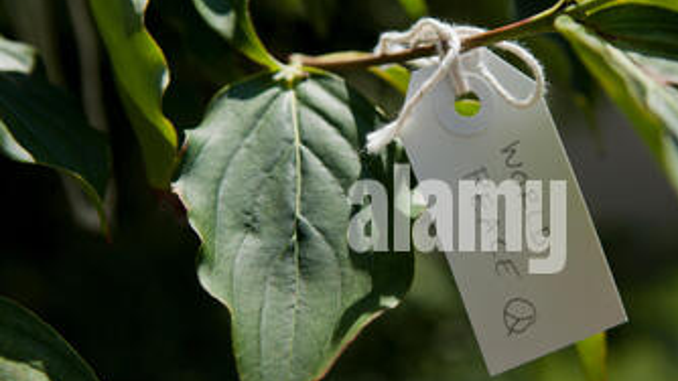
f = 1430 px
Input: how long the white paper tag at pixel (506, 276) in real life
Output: 80 millimeters
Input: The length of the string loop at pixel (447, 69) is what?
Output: 47 millimeters
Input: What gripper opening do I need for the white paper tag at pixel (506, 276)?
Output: 38 millimeters
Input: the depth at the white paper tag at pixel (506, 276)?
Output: 377 millimeters
